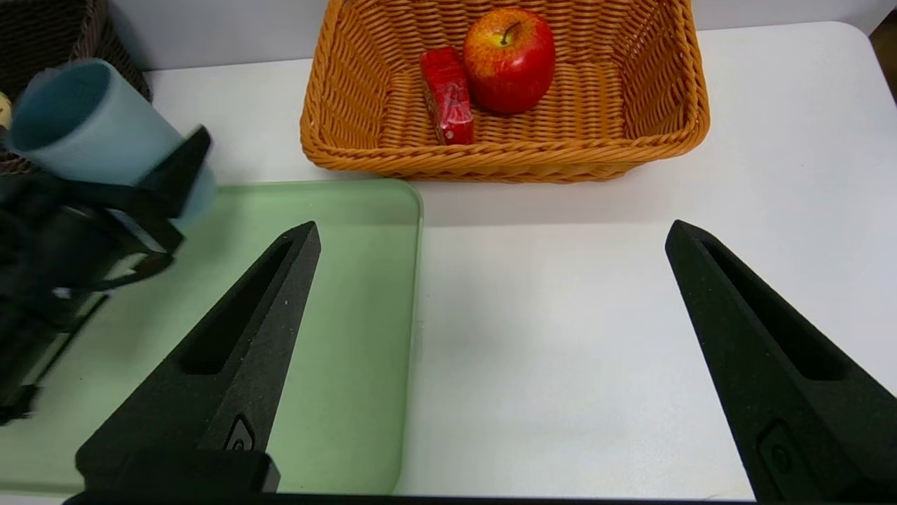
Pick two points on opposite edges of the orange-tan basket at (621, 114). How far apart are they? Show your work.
Actual span ≈ 29.5 cm
Edges: (307, 91), (705, 91)
Span in pixels = 705 − 307 = 398 px
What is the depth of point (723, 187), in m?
0.394
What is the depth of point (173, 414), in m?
0.069
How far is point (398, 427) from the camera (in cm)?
33.6
